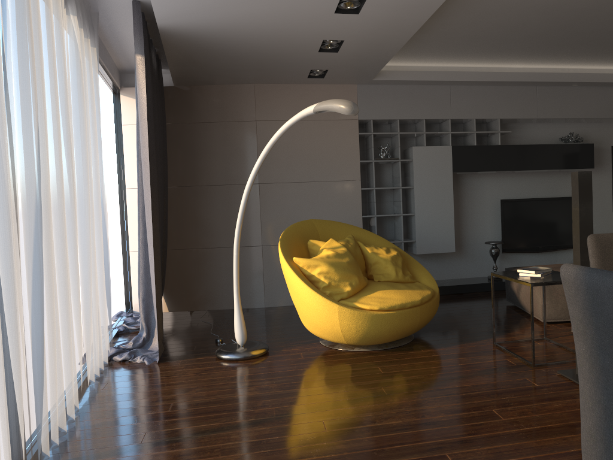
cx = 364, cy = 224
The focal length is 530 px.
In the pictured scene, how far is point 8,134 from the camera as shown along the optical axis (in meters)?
2.14

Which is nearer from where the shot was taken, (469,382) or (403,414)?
(403,414)

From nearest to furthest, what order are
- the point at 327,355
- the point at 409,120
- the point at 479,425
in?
the point at 479,425 < the point at 327,355 < the point at 409,120

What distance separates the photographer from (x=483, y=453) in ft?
7.68

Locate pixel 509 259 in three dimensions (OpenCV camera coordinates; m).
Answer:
(1.92, 0.45, 6.95)

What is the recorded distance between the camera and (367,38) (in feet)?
14.4

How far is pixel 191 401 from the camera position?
3124 millimetres

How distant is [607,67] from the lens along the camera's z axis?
6.54 metres

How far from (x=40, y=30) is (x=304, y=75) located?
322cm

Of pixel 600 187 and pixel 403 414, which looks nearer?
pixel 403 414

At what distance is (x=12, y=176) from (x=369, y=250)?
115 inches

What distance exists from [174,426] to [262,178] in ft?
11.5

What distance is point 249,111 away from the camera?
5.84 metres

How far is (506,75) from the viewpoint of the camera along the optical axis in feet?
20.4

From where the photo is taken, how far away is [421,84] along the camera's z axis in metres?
6.22

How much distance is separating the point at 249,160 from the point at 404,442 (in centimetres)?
407

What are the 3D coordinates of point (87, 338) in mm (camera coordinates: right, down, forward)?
(-1764, 724, 3347)

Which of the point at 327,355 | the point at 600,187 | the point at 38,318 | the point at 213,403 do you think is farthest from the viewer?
the point at 600,187

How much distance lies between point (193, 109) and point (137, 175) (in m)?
1.82

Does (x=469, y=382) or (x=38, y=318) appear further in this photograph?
(x=469, y=382)

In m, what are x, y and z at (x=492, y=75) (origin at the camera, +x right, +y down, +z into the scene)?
(1.50, -1.75, 6.18)

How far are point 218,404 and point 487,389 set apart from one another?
1578 mm

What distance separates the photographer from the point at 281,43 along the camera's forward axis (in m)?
4.43
